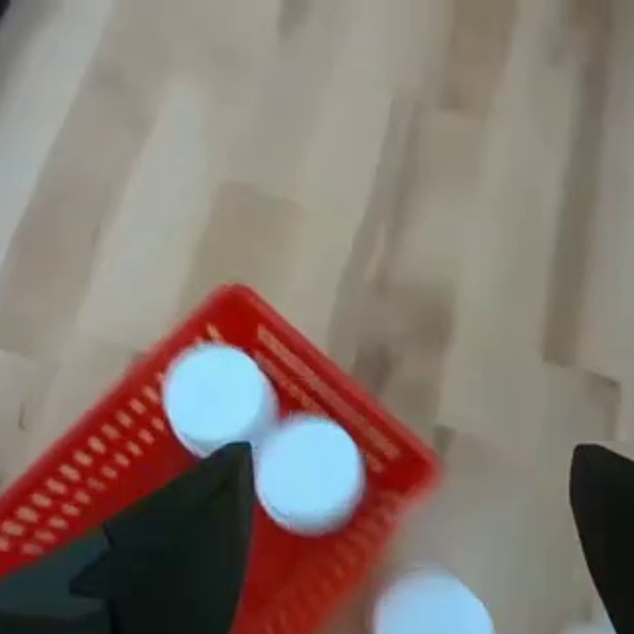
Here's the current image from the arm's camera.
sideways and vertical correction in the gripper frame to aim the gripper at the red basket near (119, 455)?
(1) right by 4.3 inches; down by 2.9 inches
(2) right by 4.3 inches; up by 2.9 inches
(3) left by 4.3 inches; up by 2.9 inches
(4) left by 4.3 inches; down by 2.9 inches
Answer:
4
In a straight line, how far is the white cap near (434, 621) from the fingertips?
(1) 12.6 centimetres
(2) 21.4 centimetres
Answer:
1
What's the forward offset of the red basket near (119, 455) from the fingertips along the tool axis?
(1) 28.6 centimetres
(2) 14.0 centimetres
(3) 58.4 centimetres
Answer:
2
